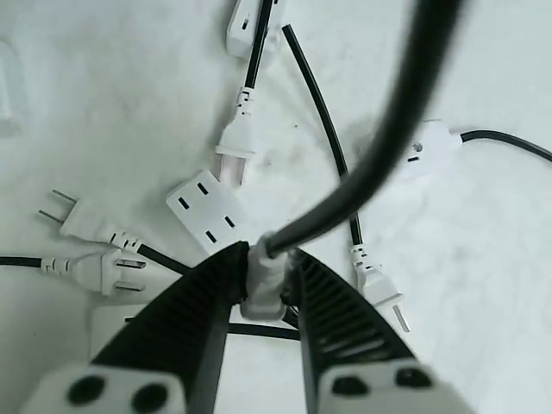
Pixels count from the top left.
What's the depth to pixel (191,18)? 232 millimeters.
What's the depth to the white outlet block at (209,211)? 196 millimeters.
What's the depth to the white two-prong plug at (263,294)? 125 millimeters.
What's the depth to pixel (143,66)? 224 millimeters.
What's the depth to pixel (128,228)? 209 millimeters.
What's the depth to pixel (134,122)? 218 millimeters.
